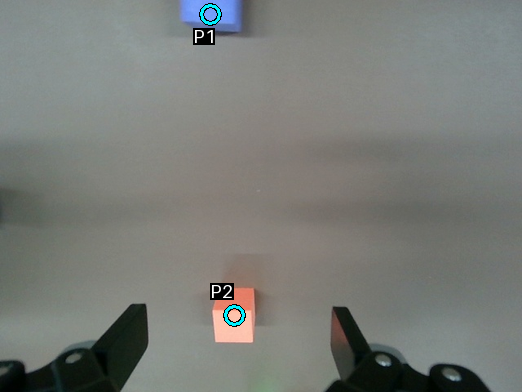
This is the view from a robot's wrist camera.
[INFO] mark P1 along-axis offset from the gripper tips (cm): 21.7
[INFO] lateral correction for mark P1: left
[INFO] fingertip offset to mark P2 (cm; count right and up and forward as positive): -3.1, -16.1, 31.0
